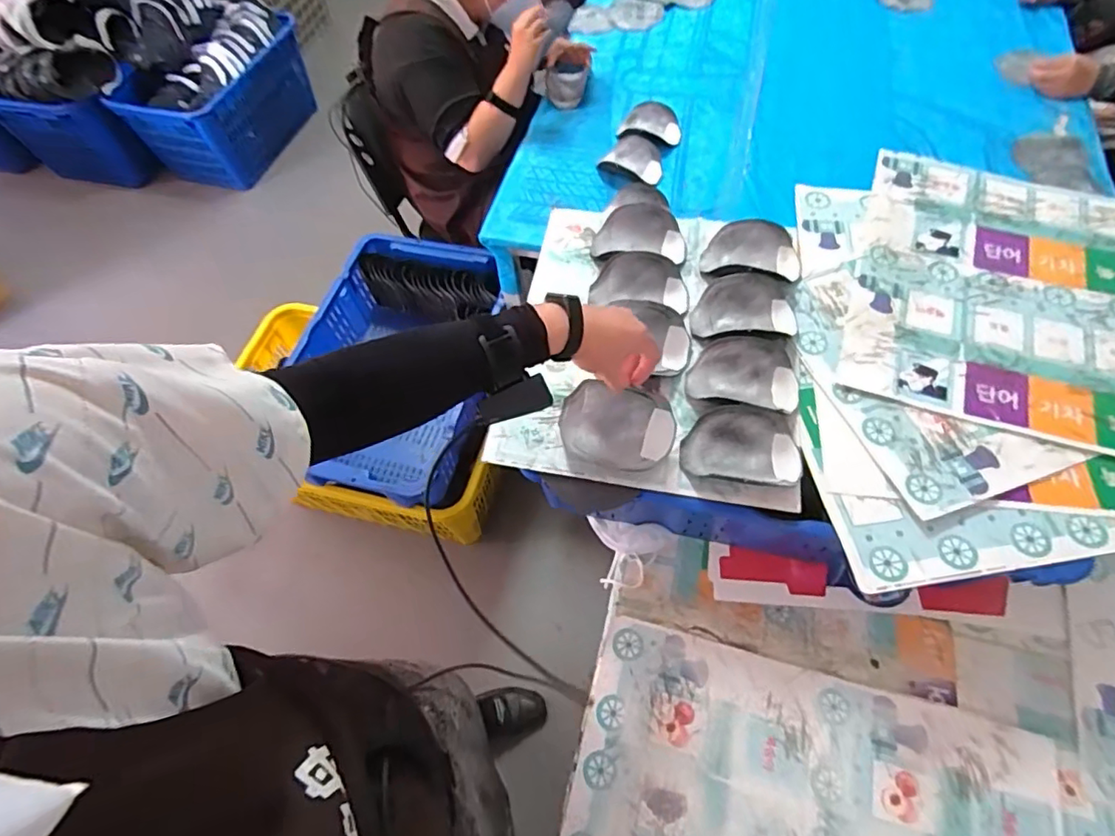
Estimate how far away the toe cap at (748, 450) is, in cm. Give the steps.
Opposite edges: (680, 444), (802, 459)
True span ≈ 15.1 cm
Apparent span = √((802 − 680)² + (459 − 444)²) = 123 px
Focal length ≈ 580 px
Depth = focal length × true span / apparent span = 580 × 15.1 / 123 = 71.2 cm
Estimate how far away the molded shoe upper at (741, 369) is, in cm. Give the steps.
Opposite edges: (685, 372), (799, 390)
True span ≈ 14.9 cm
Apparent span = √((799 − 685)² + (390 − 372)²) = 115 px
Depth = focal length × true span / apparent span = 580 × 14.9 / 115 = 75.1 cm
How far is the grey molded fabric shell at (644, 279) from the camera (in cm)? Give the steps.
Opposite edges: (590, 286), (688, 299)
True span ≈ 14.6 cm
Apparent span = √((688 − 590)² + (299 − 286)²) = 99 px
Depth = focal length × true span / apparent span = 580 × 14.6 / 99 = 85.5 cm
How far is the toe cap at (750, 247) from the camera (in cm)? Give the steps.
Opposite edges: (699, 258), (800, 265)
True span ≈ 15.2 cm
Apparent span = √((800 − 699)² + (265 − 258)²) = 101 px
Depth = focal length × true span / apparent span = 580 × 15.2 / 101 = 87.3 cm
